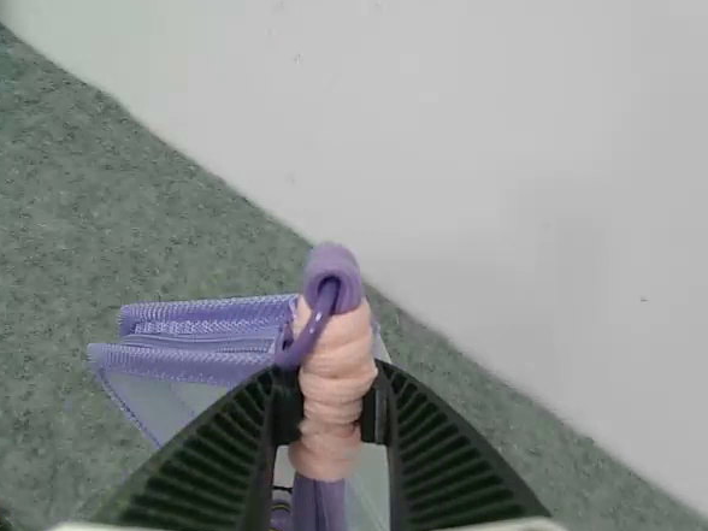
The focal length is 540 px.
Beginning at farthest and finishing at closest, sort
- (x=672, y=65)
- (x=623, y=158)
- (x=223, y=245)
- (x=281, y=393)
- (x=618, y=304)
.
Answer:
1. (x=223, y=245)
2. (x=618, y=304)
3. (x=623, y=158)
4. (x=672, y=65)
5. (x=281, y=393)

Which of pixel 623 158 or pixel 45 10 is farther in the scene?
pixel 45 10

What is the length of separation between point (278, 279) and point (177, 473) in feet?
1.038

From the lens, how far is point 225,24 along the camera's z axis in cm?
35.2

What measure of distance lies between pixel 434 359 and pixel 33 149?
0.323 m

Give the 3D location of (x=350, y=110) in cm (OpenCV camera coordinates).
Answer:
(-0.2, -10.0, 35.0)

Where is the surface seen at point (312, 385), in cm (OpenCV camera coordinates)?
(-0.9, 2.7, 12.0)

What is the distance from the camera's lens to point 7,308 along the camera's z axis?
318 millimetres

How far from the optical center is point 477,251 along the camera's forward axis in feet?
1.229

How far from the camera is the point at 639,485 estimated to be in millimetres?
422

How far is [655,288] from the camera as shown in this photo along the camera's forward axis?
336mm

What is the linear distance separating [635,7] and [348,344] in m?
0.236

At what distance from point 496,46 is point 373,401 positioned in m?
0.236

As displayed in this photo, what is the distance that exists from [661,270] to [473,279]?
12.0cm

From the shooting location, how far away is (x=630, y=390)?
0.391 meters

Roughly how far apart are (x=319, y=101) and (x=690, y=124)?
21.4 centimetres

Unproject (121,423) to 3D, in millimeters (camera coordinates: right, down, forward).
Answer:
(-129, 87, 306)

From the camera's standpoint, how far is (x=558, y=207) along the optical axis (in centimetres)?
33.1

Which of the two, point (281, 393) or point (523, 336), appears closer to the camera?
point (281, 393)

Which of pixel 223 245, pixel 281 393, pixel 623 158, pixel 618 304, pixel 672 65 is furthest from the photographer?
pixel 223 245

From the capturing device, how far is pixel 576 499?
1.284 ft

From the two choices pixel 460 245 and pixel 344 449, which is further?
pixel 460 245

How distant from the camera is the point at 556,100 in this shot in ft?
0.964
